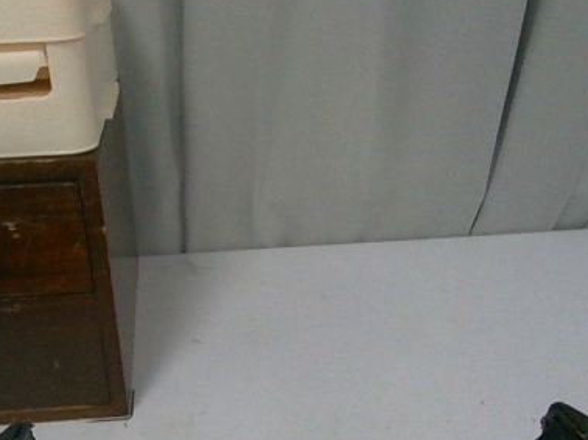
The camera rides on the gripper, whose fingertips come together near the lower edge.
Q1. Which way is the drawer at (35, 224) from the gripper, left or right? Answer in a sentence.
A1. Measured against the claw, the drawer at (35, 224) lies left.

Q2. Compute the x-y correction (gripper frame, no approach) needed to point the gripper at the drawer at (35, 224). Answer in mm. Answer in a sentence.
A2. The alignment correction needed for the drawer at (35, 224) in the gripper's frame is 121 millimetres left and 94 millimetres down.

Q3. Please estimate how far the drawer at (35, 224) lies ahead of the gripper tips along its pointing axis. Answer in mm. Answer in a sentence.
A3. The gripper's remaining advance to be level with the drawer at (35, 224) is 287 millimetres.

